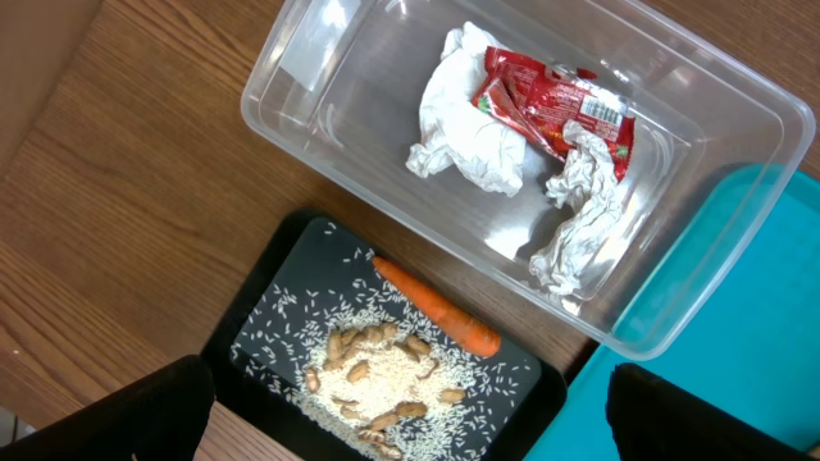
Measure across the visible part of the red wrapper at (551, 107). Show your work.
Actual size ≈ 12.3 cm
Edges: (483, 84), (633, 135)
Size in pixels = √((633 − 483)² + (135 − 84)²) = 158 px
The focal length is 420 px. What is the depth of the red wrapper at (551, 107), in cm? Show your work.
Depth = focal length × actual size / size in pixels = 420 × 12.3 / 158 = 32.7 cm
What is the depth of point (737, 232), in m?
0.254
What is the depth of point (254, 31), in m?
0.367
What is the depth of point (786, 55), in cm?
33.9
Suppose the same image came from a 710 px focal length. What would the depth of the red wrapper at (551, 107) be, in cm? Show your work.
Depth = focal length × actual size / size in pixels = 710 × 12.3 / 158 = 55.3 cm
